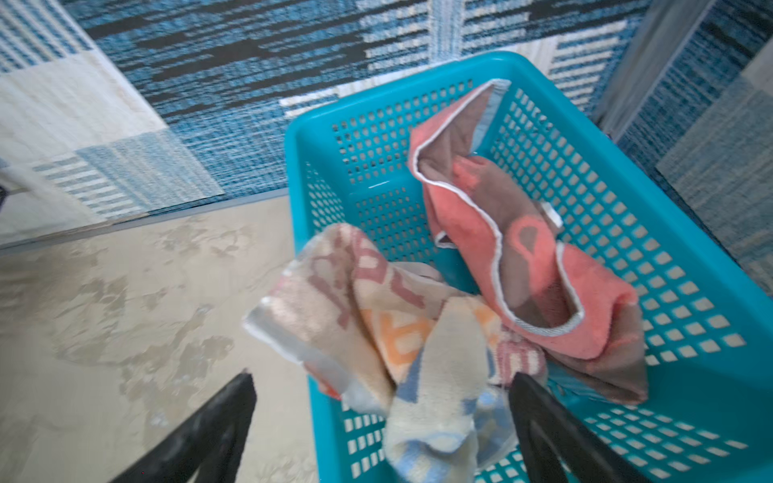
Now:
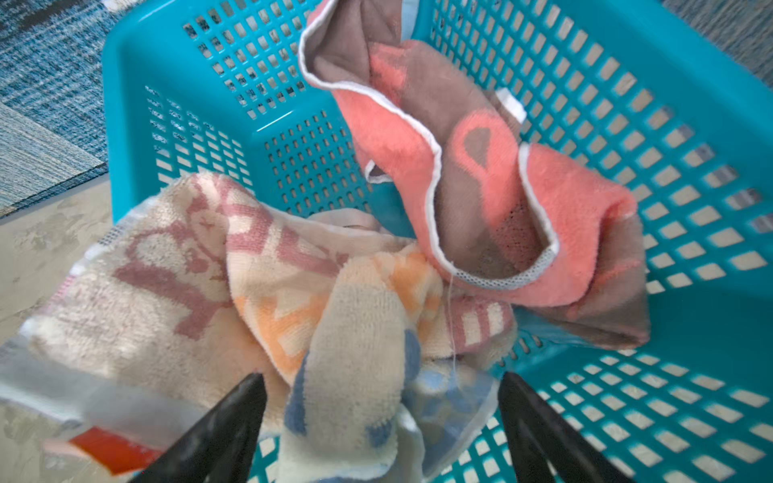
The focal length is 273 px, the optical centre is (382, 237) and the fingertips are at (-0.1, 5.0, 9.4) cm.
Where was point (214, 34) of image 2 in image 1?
[348, 131]
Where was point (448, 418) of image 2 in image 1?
[492, 432]
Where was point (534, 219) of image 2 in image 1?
[566, 294]
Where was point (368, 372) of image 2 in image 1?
[464, 367]
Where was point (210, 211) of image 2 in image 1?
[341, 249]
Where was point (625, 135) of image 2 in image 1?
[630, 250]
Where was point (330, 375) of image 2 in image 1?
[439, 365]
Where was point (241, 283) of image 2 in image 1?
[369, 301]
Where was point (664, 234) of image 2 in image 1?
[657, 321]
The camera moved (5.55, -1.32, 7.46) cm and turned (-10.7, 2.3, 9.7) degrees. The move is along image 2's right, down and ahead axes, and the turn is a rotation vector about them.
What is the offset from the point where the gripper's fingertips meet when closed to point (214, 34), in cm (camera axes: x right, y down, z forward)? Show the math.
Same point in image 1: (348, 131)
Lens distortion: small
Corrected for the turn = (348, 131) rotated by (10.7, -2.3, -9.7) degrees = (309, 75)
Shift in x = 309 - 214 = 95 px
Pixels from centre = 309 - 382 = -73 px
Depth = (focal length * move right - pixels from centre * move ahead) / shift = (273 * 5.55 - (-73) * 7.46) / 95 = (1515.15 - (-544.58)) / 95 = 2059.73 / 95 = 21.7 cm
Right of the camera ~ -13.4 cm
Down from the camera ~ -15.2 cm
From the fingertips = (right, down, depth) - fingertips = (-13.4, -15.2, 21.7) - (-0.1, 5.0, 9.4) = (-13.3, -20.2, 12.3) cm
If I closed now, would that point be between the fingertips? no
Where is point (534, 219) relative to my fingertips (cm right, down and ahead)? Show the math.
Same point in image 1: (566, 294)
Lens distortion: small, but non-square pixels can throw off triangulation
Depth ~ 14.1 cm
Right of the camera = (x - centre x) * depth / focal length = (534 - 382) * 14.1 / 273 = 7.9 cm
Down from the camera = (y - centre y) * depth / focal length = (219 - 237) * 14.1 / 273 = -0.9 cm
From the fingertips = (right, down, depth) - fingertips = (7.9, -0.9, 14.1) - (-0.1, 5.0, 9.4) = (8.0, -5.9, 4.7) cm
If I closed now, would that point be between the fingertips? no
